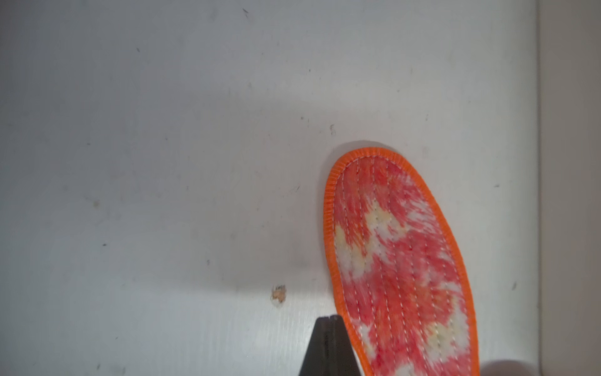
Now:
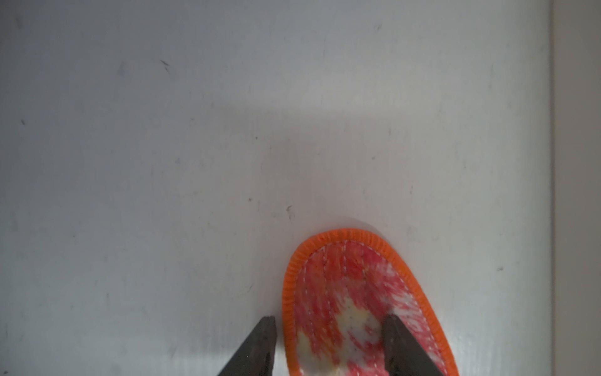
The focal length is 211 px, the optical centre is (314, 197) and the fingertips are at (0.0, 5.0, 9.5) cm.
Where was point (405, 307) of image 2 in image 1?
[421, 212]
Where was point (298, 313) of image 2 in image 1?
[337, 210]
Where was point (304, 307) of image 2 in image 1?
[341, 206]
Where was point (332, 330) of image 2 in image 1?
[362, 226]
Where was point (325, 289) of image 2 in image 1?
[358, 192]
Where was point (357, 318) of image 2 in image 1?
[382, 218]
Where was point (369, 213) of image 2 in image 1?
[393, 134]
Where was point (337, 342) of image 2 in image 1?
[366, 237]
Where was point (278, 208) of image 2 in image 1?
[323, 125]
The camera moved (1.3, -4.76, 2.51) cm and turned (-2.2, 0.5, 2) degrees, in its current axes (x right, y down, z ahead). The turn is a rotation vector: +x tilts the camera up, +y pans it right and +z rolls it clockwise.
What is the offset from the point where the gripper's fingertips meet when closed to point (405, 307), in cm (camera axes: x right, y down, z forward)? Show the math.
Same point in image 1: (421, 212)
Lens distortion: small
Corrected for the turn = (421, 212) rotated by (2.2, -0.5, -2) degrees = (419, 200)
Parallax in y = 200 - 307 = -107 px
Pixels from centre = 200 - 197 = 3 px
Depth = (focal length × move down - pixels from centre × move ahead) / parallax = (211 × (-4.76) - 3 × 2.51) / (-107) = (-1004.36 - 7.53) / (-107) = -1011.89 / (-107) = 9.5 cm
Right of the camera ≈ 4.1 cm
Down from the camera ≈ 4.6 cm
From the fingertips = (right, down, depth) - fingertips = (4.1, 4.6, 9.5) - (0.0, 5.0, 9.5) = (4.1, -0.4, 0.0) cm
Would closing now pinch that exact spot? maybe
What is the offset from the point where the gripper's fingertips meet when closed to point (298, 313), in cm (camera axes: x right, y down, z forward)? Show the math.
Same point in image 1: (337, 210)
Lens distortion: small
Corrected for the turn = (337, 210) rotated by (2.2, -0.5, -2) degrees = (335, 201)
Parallax in y = 201 - 313 = -112 px
Pixels from centre = 201 - 197 = 4 px
Depth = (focal length × move down - pixels from centre × move ahead) / parallax = (211 × (-4.76) - 4 × 2.51) / (-112) = (-1004.36 - 10.04) / (-112) = -1014.4 / (-112) = 9.1 cm
Right of the camera ≈ -0.7 cm
Down from the camera ≈ 4.6 cm
From the fingertips = (right, down, depth) - fingertips = (-0.7, 4.6, 9.1) - (0.0, 5.0, 9.5) = (-0.7, -0.4, -0.4) cm
Would closing now pinch that exact spot? yes
